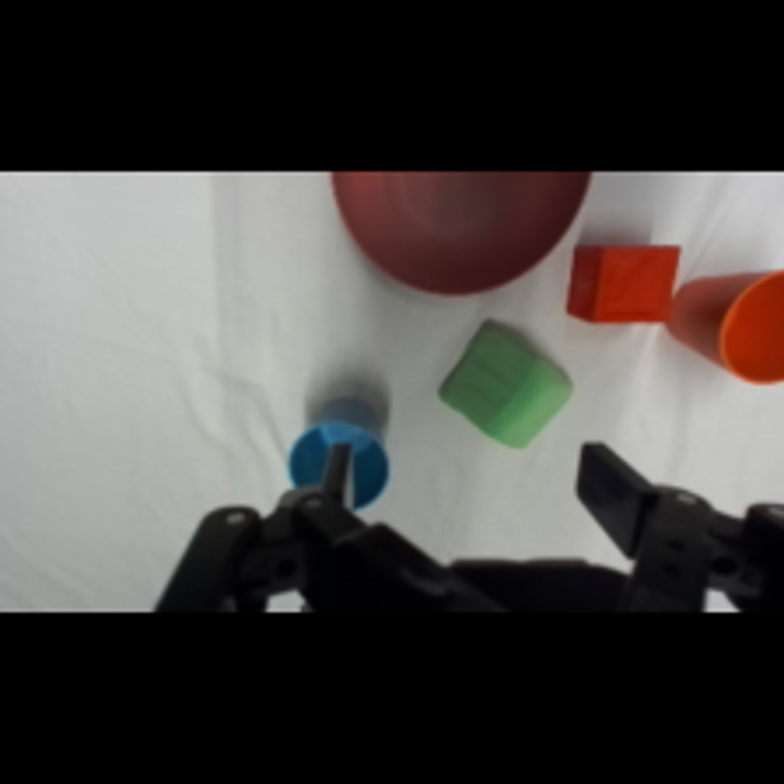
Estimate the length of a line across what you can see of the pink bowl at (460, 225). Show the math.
True size ~ 16.0 cm
Edge pixels: (351, 232), (565, 232)
Size in pixels = 565 - 351 = 214 px
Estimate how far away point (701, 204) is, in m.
0.350
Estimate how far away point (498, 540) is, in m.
0.460
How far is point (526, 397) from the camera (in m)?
0.354
